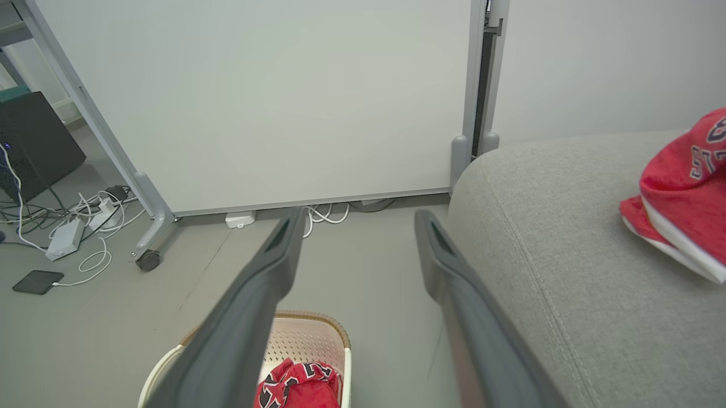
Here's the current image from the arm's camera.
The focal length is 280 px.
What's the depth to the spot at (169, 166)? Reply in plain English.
Maybe 0.82 metres.
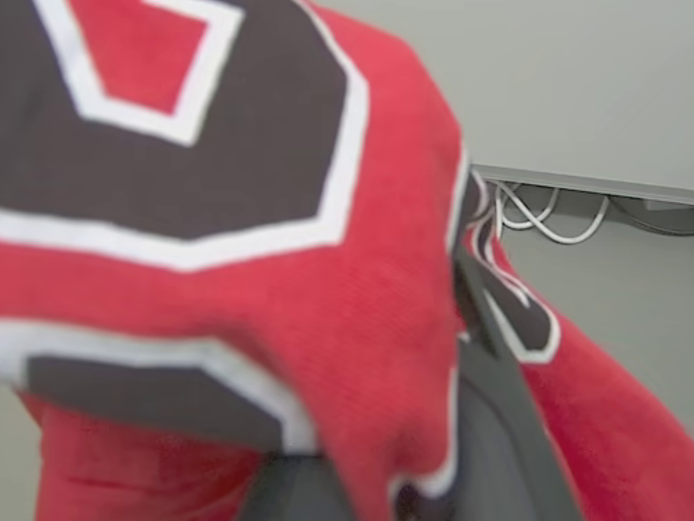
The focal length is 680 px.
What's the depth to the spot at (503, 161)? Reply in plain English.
Maybe 0.78 metres.
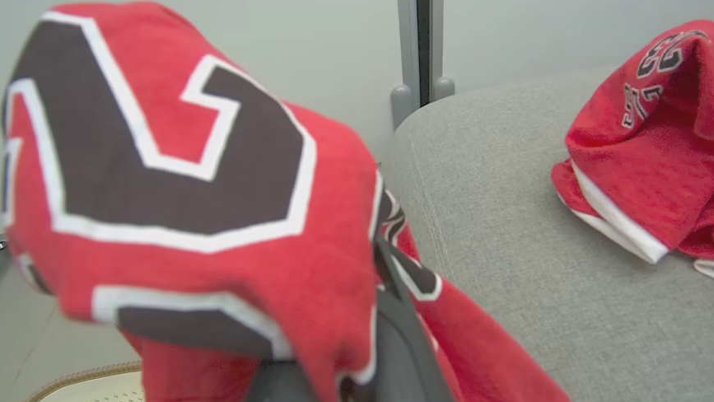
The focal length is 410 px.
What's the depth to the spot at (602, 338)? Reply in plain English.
Maybe 0.21 metres.
